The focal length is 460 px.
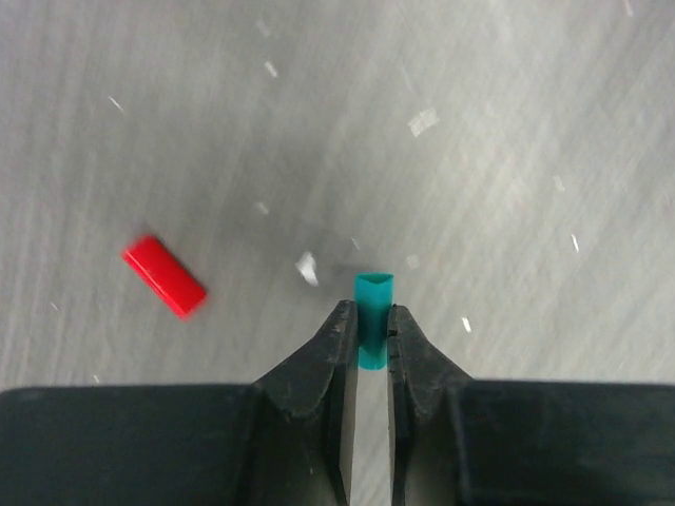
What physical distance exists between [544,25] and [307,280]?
0.114 meters

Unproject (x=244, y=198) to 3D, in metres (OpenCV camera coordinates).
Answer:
(-0.031, -0.018, 0.159)

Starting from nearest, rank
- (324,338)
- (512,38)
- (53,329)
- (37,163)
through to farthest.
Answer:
(324,338)
(512,38)
(37,163)
(53,329)

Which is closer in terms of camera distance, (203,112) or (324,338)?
(324,338)

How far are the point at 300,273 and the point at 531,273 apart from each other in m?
0.084

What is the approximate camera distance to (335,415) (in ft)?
0.273

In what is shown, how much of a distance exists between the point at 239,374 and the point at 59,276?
2.92 inches

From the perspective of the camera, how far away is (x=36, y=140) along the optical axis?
0.514ft

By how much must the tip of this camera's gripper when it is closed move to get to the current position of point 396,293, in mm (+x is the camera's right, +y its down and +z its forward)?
(11, -4, 19)

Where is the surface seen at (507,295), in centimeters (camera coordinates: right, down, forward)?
(6.4, 1.6, 16.5)

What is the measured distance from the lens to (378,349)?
146mm

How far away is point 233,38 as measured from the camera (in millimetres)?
142

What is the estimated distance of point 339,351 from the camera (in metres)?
0.099

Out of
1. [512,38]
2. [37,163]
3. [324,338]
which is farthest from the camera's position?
[37,163]

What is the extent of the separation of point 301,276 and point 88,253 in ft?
0.248

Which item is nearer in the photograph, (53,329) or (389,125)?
(389,125)

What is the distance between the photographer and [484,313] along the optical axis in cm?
16.8

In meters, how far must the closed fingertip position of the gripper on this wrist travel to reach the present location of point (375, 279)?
0.012

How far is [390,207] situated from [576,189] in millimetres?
65

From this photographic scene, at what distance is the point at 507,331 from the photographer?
0.170 m

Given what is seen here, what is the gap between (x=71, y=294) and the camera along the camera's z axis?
0.574 ft

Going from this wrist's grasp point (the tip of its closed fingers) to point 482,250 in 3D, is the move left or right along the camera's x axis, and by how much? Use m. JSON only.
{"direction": "right", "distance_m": 0.041}

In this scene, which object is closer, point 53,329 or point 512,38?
point 512,38

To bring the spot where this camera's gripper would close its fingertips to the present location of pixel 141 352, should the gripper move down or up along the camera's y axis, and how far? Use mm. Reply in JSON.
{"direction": "down", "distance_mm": 20}

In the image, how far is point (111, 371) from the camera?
18.6 centimetres

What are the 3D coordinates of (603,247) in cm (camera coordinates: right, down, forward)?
(9.7, -0.2, 15.7)
